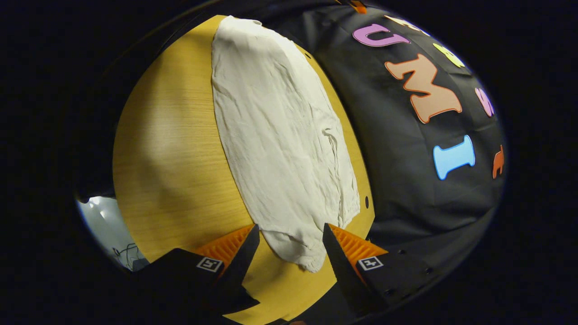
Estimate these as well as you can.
Input: Where along the depth axis is the wooden table located at (171, 149), counting from the camera?
A. 6 inches
B. 4 inches
Output: B.
Input: If you stretched a string from the wooden table located at (171, 149) straight to the black cloth wall located at (407, 189), how long would it be?
A. 30 inches
B. 50 inches
C. 84 inches
Output: A.
Input: Tell me how far it is between the surface at (285, 197) and the trousers located at (280, 140).
A. 4 inches
B. 7 inches
C. 15 inches
Output: A.
Input: Which object has the greater depth, the trousers located at (280, 140) or the black cloth wall located at (407, 189)?
A. the black cloth wall
B. the trousers
Output: A.
